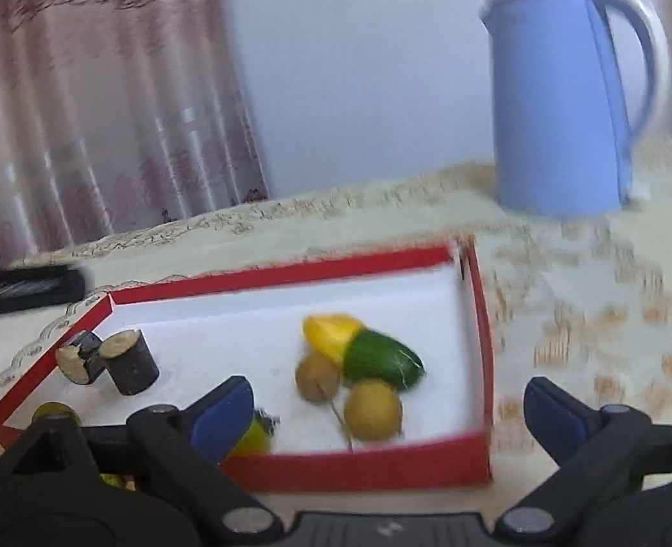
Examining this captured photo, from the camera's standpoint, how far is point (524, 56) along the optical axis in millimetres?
389

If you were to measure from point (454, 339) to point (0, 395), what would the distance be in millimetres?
384

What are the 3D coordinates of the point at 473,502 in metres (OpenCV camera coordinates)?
(0.055, 0.095, 0.175)

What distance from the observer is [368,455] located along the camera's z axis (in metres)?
0.174

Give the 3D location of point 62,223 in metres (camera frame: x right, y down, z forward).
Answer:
(-0.669, -0.117, 1.023)

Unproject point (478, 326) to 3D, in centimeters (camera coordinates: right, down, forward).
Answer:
(7.8, 3.0, 25.4)

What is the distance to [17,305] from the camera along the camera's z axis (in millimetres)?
165

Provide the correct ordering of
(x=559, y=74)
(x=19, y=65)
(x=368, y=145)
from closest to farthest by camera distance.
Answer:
(x=559, y=74)
(x=19, y=65)
(x=368, y=145)

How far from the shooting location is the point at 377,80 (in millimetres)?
1129

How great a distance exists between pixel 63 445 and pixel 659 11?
1.059 metres

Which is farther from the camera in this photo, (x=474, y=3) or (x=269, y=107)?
(x=269, y=107)

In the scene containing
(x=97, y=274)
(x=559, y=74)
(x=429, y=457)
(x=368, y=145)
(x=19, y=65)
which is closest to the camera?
(x=429, y=457)

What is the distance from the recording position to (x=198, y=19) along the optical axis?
122.7 cm

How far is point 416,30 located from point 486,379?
1.029m

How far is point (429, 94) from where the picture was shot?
1077mm

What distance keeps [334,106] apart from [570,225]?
0.944 meters

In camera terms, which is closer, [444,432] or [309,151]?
[444,432]

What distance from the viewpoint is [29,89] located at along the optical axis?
89.5 cm

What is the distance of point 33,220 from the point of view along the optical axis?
0.921 meters

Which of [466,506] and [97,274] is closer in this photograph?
[466,506]

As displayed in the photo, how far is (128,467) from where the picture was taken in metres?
0.083

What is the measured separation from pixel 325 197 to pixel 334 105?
659 mm

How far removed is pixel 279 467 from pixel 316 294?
0.610 feet
